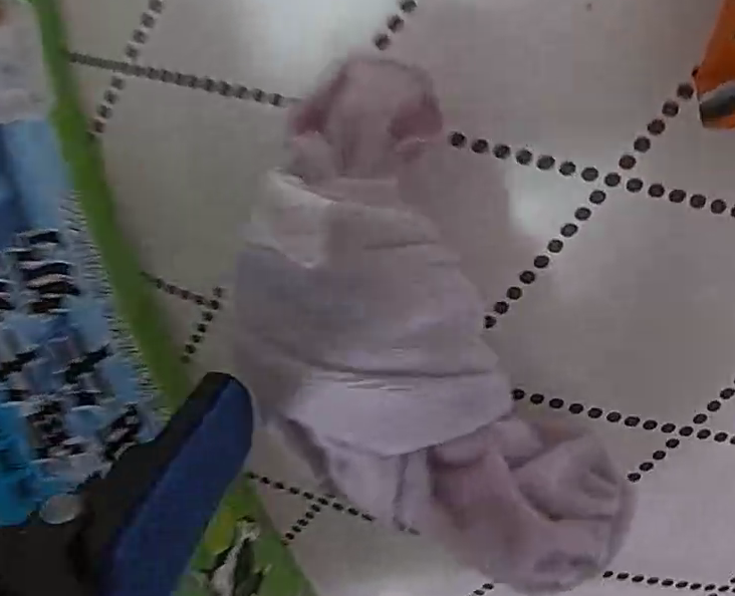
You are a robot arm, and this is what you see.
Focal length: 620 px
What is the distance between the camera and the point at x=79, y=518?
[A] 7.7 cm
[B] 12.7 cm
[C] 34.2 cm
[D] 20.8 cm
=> [A]
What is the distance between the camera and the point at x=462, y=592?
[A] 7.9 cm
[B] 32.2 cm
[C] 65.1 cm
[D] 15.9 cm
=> [D]
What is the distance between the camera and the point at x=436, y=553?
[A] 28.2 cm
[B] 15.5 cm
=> [B]
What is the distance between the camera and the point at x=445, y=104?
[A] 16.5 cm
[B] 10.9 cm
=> [B]
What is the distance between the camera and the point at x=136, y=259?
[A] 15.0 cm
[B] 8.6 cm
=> [A]
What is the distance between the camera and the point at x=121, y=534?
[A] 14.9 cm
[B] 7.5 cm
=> [B]
